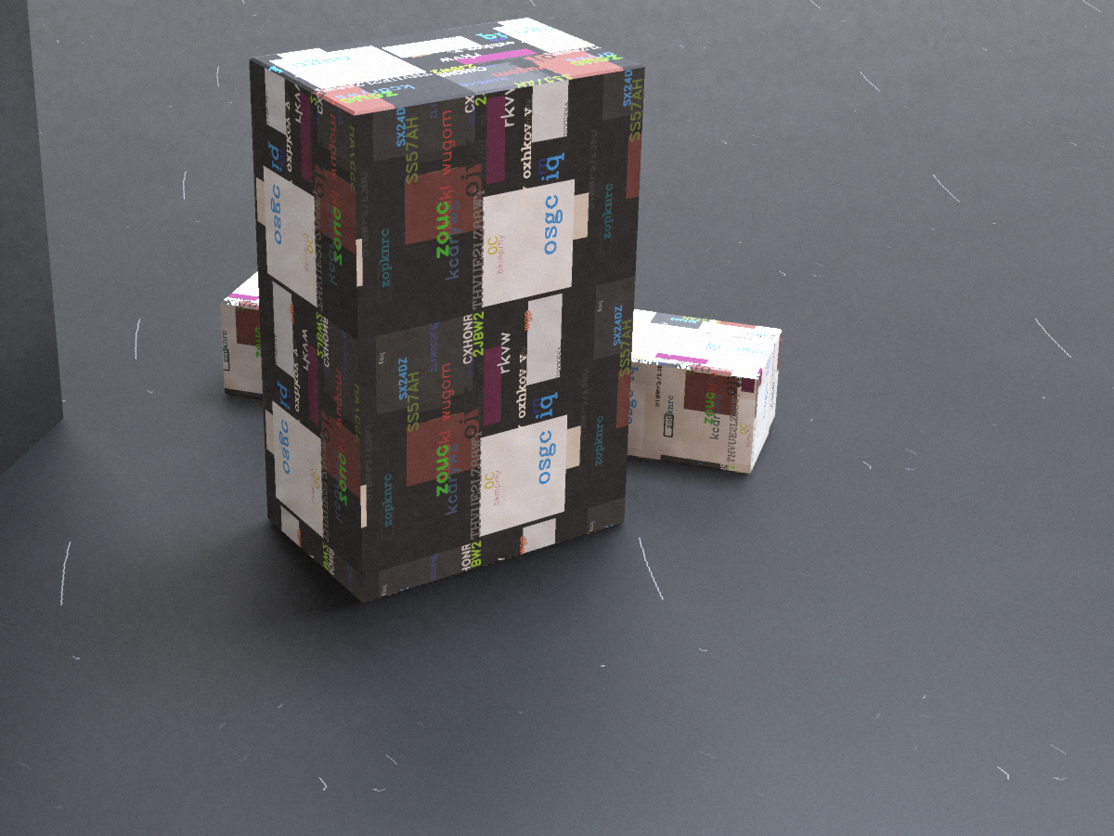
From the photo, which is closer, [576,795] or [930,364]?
[576,795]

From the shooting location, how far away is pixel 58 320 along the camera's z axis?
2.745 feet

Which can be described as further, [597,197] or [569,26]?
[569,26]

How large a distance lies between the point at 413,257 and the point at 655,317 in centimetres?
17.6

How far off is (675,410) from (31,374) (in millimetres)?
230

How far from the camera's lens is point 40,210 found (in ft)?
2.35

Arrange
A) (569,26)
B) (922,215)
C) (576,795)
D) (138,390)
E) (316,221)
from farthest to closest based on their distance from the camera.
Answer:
1. (569,26)
2. (922,215)
3. (138,390)
4. (316,221)
5. (576,795)

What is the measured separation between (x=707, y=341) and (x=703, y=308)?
0.429 ft

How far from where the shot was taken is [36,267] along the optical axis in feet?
2.35

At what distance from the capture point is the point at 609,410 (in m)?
0.67

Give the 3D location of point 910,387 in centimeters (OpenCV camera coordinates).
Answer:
(13.9, -1.2, 79.9)

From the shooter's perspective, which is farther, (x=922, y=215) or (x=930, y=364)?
(x=922, y=215)

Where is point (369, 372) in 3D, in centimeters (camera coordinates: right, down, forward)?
(-5.6, -1.3, 60.6)

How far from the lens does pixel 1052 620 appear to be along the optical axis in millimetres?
641

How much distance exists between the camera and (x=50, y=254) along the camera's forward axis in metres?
0.90

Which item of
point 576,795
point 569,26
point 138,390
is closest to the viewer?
point 576,795

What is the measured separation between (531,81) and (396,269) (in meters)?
0.07

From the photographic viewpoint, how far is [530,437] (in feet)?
2.14

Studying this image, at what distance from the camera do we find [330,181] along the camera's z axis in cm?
59.1

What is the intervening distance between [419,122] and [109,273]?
1.118 ft

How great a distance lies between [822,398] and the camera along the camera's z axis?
30.99 inches

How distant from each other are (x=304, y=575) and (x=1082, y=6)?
0.90m

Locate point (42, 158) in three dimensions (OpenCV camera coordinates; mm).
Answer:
(-260, -131, 1023)
